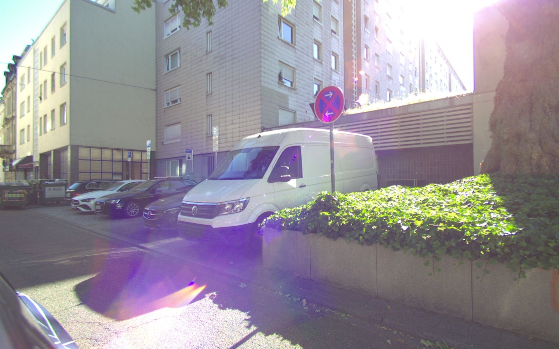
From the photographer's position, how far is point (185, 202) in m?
5.81

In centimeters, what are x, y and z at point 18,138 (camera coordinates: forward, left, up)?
(3148, 2778, 368)

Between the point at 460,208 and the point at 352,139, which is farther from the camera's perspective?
the point at 352,139

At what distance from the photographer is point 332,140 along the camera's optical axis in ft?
25.0

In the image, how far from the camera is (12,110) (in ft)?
111

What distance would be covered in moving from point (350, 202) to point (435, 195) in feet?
4.20

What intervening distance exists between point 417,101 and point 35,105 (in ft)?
105

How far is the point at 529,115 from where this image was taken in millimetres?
5437

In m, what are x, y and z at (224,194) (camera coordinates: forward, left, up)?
(5.22, 0.91, -0.37)

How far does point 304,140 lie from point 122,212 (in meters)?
7.92

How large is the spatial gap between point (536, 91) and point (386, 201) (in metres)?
3.64

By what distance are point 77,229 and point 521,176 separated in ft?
38.2

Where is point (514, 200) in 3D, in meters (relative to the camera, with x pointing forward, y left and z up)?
(3.85, -3.16, -0.34)

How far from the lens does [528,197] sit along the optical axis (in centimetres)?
389

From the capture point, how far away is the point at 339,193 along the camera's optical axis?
761cm

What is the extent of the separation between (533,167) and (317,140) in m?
4.16

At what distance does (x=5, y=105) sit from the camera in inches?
1513

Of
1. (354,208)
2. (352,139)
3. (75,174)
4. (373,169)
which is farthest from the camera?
(75,174)

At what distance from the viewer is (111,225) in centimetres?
938

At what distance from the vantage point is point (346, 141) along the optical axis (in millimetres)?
8223

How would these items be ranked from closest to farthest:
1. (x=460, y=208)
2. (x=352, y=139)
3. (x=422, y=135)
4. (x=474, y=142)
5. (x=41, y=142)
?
1. (x=460, y=208)
2. (x=352, y=139)
3. (x=474, y=142)
4. (x=422, y=135)
5. (x=41, y=142)

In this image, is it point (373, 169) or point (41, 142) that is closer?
point (373, 169)

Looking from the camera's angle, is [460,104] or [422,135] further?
[422,135]
